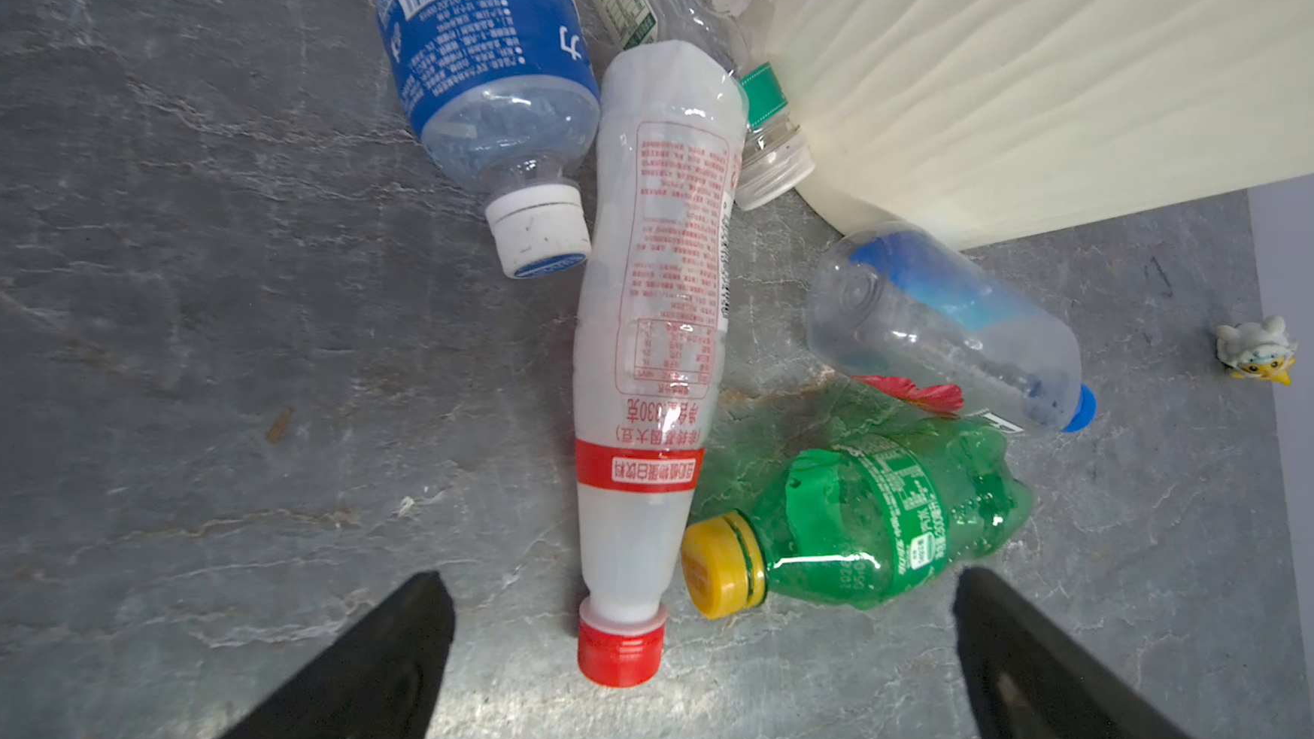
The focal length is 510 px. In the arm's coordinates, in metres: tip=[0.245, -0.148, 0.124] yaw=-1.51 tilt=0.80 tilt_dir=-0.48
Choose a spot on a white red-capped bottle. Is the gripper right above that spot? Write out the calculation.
White red-capped bottle: at (675, 106)
Where the gripper would land: (545, 515)
Offset right in the picture ≈ 0.021 m
Offset up in the picture ≈ 0.129 m
Picture right, in the arm's axes = (cos(yaw), sin(yaw)) = (cos(-1.51), sin(-1.51)) = (0.061, -0.998)
Picture up, in the arm's axes = (-sin(yaw), cos(yaw)) = (0.998, 0.061)
Move = offset right · picture right + offset up · picture up = 0.021 · (0.061, -0.998) + 0.129 · (0.998, 0.061) = (0.130, -0.013) m
Goal = tip + move = (0.245, -0.148) + (0.130, -0.013) = (0.375, -0.161) m
Length of the move = √(0.130² + (-0.013)²) = 0.131 m
Lined up (within 0.02 m)? 0.131 ≥ 0.02, so no
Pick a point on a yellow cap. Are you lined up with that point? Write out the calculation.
Yellow cap: at (724, 573)
Where the gripper would land: (545, 515)
Offset right in the picture ≈ 0.051 m
Offset up in the picture ≈ -0.015 m
Picture right, in the arm's axes = (cos(yaw), sin(yaw)) = (cos(-1.51), sin(-1.51)) = (0.061, -0.998)
Picture up, in the arm's axes = (-sin(yaw), cos(yaw)) = (0.998, 0.061)
Move = offset right · picture right + offset up · picture up = 0.051 · (0.061, -0.998) + (-0.015) · (0.998, 0.061) = (-0.012, -0.052) m
Goal = tip + move = (0.245, -0.148) + (-0.012, -0.052) = (0.233, -0.200) m
Length of the move = √((-0.012)² + (-0.052)²) = 0.053 m
Lined up (within 0.02 m)? 0.053 ≥ 0.02, so no
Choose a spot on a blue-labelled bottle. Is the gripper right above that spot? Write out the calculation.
Blue-labelled bottle: at (479, 25)
Where the gripper would land: (545, 515)
Offset right in the picture ≈ -0.041 m
Offset up in the picture ≈ 0.135 m
Picture right, in the arm's axes = (cos(yaw), sin(yaw)) = (cos(-1.51), sin(-1.51)) = (0.061, -0.998)
Picture up, in the arm's axes = (-sin(yaw), cos(yaw)) = (0.998, 0.061)
Move = offset right · picture right + offset up · picture up = -0.041 · (0.061, -0.998) + 0.135 · (0.998, 0.061) = (0.132, 0.049) m
Goal = tip + move = (0.245, -0.148) + (0.132, 0.049) = (0.377, -0.099) m
Length of the move = √(0.132² + 0.049²) = 0.141 m
Lined up (within 0.02 m)? 0.141 ≥ 0.02, so no
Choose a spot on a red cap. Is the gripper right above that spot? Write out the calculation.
Red cap: at (619, 661)
Where the gripper would land: (545, 515)
Offset right in the picture ≈ 0.020 m
Offset up in the picture ≈ -0.041 m
Picture right, in the arm's axes = (cos(yaw), sin(yaw)) = (cos(-1.51), sin(-1.51)) = (0.061, -0.998)
Picture up, in the arm's axes = (-sin(yaw), cos(yaw)) = (0.998, 0.061)
Move = offset right · picture right + offset up · picture up = 0.020 · (0.061, -0.998) + (-0.041) · (0.998, 0.061) = (-0.040, -0.022) m
Goal = tip + move = (0.245, -0.148) + (-0.040, -0.022) = (0.205, -0.170) m
Length of the move = √((-0.040)² + (-0.022)²) = 0.046 m
Lined up (within 0.02 m)? 0.046 ≥ 0.02, so no
